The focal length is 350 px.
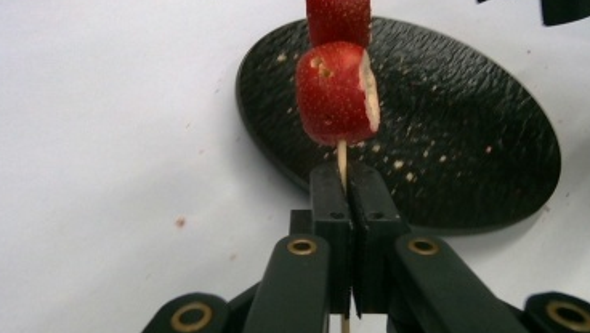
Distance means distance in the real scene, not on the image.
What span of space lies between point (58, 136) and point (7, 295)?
9.1 cm

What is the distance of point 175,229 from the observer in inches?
6.71

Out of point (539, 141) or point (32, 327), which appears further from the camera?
point (539, 141)

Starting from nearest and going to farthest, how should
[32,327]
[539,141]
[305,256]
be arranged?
[305,256]
[32,327]
[539,141]

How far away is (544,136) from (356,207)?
0.202 metres

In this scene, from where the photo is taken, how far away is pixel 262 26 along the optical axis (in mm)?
305

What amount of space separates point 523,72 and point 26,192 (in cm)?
37.9

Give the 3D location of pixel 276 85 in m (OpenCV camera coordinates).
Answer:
(-0.012, -0.053, 0.228)

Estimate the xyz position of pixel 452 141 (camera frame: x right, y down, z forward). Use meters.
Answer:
(0.102, -0.016, 0.221)

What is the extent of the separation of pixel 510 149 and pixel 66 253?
250mm

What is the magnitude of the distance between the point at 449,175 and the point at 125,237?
17.5 cm

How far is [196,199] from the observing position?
18.3 cm

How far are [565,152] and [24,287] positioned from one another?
32.7cm

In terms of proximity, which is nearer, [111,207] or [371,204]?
[371,204]

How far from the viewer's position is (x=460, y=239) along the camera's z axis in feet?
0.605

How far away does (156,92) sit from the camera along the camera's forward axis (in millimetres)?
234

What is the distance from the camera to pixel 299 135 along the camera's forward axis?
0.202 m

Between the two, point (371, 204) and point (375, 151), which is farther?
point (375, 151)

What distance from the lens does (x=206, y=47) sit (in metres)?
0.274

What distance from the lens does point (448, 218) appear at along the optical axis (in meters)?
0.167

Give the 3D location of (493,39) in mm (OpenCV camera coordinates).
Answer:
(201, -129, 345)

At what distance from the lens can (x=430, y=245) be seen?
6.7 centimetres

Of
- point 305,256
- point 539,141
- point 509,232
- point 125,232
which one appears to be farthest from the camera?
point 539,141
